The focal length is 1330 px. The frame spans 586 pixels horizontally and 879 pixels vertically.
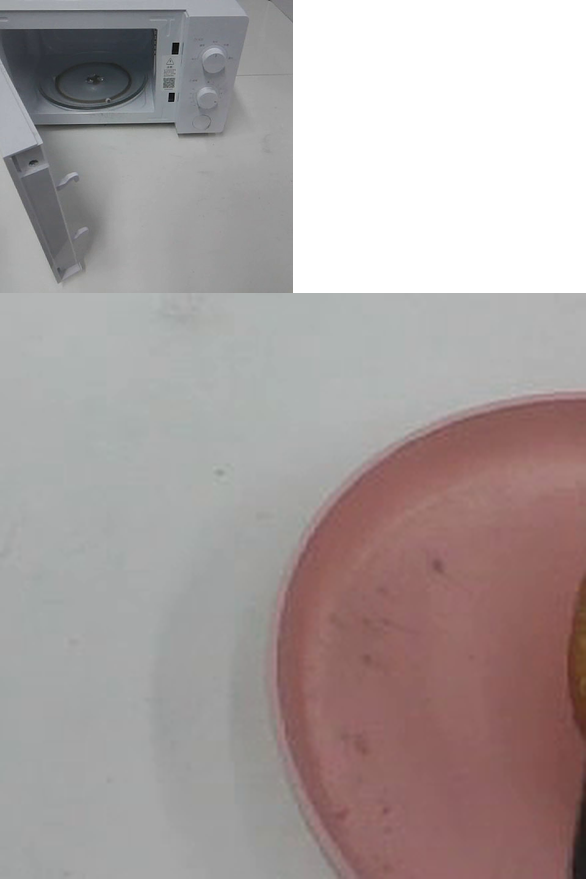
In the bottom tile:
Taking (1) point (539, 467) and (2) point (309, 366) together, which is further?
(2) point (309, 366)

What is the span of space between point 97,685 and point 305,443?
4.57 inches

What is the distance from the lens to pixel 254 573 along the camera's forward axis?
16.90 inches

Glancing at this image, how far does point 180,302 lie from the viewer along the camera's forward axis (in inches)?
19.61

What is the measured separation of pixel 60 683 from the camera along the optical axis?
0.404 m

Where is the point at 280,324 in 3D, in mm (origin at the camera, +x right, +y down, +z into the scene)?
(-4, -98, 493)

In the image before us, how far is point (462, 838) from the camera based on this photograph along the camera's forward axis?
0.374m

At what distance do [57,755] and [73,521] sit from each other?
0.085 m

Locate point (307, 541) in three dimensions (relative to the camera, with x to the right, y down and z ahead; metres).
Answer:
(0.004, -0.013, 0.400)

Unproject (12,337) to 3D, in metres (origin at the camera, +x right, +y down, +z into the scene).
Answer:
(-0.105, -0.093, 0.487)

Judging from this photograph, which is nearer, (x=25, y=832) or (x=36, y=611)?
(x=25, y=832)

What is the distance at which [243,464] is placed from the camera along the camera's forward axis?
454mm

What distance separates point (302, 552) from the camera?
39.8cm

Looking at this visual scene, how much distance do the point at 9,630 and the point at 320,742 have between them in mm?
105

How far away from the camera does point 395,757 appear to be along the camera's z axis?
1.267 ft

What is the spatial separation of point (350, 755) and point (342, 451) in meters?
0.119

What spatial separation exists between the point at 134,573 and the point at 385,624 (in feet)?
0.270

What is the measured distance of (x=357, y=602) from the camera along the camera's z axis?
411 mm

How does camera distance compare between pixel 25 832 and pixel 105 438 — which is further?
pixel 105 438

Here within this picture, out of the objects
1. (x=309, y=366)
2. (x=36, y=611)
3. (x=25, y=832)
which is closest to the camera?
(x=25, y=832)

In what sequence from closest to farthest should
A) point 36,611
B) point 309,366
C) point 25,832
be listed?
1. point 25,832
2. point 36,611
3. point 309,366

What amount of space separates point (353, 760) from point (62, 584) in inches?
4.34

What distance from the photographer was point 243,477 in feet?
1.480
